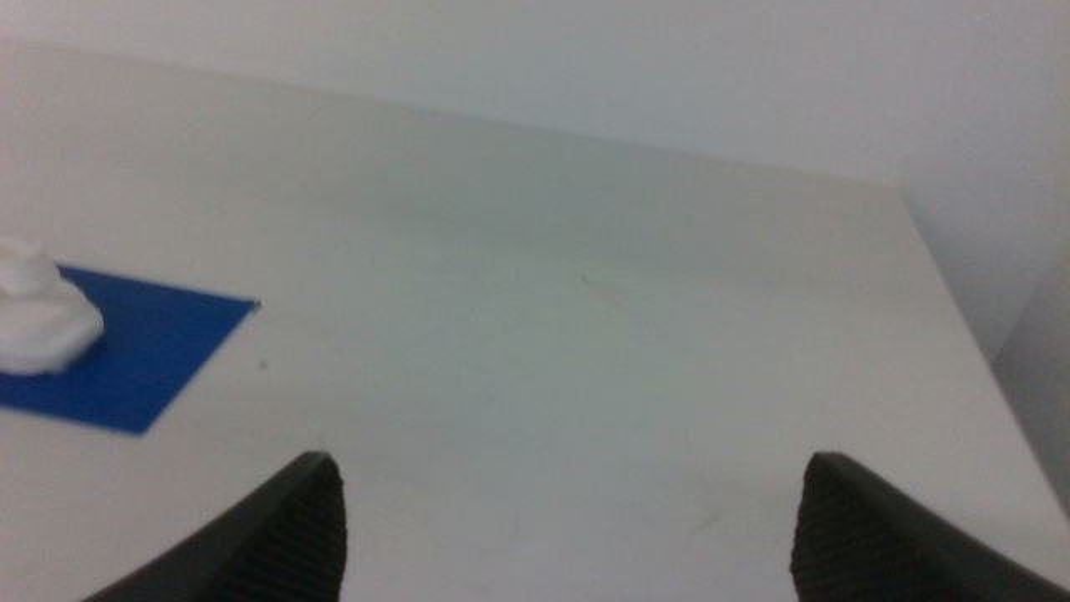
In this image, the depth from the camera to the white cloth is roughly 33.7 centimeters.
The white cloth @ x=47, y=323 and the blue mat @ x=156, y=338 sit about 4.5 centimeters from each other.
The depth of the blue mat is 36.6 centimeters.
